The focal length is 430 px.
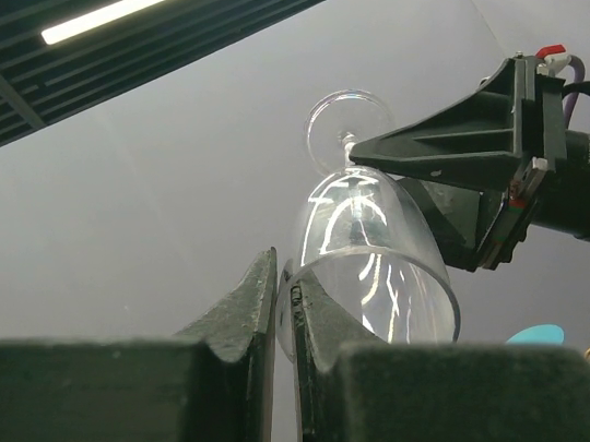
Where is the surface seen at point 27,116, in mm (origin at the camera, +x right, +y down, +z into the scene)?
(-1577, -619, 2472)

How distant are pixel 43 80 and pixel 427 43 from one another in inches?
90.08

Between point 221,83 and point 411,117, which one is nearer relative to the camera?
point 221,83

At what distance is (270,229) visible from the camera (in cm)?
77.7

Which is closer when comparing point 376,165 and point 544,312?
point 376,165

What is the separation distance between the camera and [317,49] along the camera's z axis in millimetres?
857

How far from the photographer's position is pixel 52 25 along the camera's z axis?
2.067 meters

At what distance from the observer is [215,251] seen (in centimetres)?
74.8

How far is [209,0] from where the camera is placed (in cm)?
262.9

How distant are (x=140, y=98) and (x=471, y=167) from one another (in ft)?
2.274

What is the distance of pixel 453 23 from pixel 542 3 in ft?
0.597

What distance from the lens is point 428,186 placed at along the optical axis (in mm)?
256

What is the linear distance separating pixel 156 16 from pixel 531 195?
273.0 centimetres

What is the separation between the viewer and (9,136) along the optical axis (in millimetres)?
2622

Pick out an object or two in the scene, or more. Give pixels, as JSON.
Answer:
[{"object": "wine glass", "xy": [375, 254]}]

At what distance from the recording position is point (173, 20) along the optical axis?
259.0cm

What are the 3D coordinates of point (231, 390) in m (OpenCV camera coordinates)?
(-0.007, 0.018, 0.047)

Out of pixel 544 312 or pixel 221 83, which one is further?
pixel 544 312
